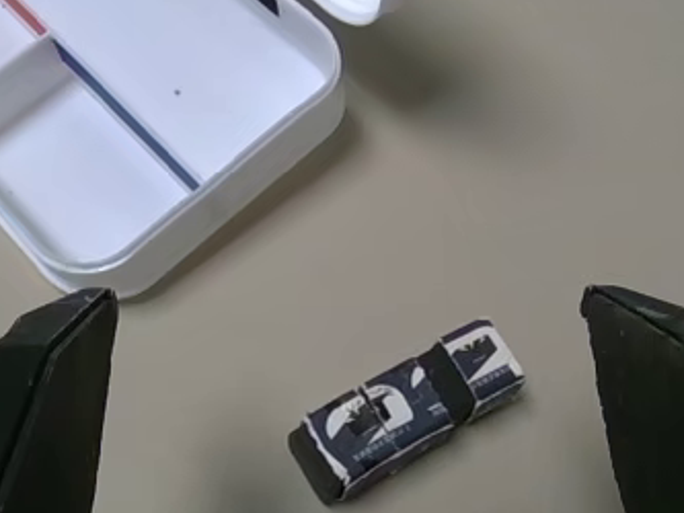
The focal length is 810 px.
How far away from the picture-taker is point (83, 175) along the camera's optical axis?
0.192 m

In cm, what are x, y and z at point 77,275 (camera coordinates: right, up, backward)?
(-5.9, -0.4, -17.5)

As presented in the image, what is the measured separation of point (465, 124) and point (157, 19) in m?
0.088

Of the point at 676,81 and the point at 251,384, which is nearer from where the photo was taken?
the point at 251,384

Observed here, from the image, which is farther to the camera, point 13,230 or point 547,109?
point 547,109

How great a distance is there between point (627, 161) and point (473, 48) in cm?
5.2

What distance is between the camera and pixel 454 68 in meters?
0.222

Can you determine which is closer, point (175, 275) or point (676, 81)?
point (175, 275)

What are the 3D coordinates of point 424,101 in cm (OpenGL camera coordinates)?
(2.1, 4.1, -21.7)

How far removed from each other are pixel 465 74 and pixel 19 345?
157mm

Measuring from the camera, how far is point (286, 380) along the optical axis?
177 millimetres

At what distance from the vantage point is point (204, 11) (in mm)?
222

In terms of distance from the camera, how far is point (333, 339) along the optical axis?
0.182 meters

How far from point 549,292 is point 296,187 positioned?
0.066 metres

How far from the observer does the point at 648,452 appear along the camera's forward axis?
10.1cm

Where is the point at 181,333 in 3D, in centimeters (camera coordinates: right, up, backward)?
(-3.6, -1.7, -18.0)

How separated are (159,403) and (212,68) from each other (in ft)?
0.300

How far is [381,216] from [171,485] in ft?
0.264

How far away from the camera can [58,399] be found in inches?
3.68

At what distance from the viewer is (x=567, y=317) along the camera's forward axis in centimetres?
18.7

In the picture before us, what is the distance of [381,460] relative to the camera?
0.157 m
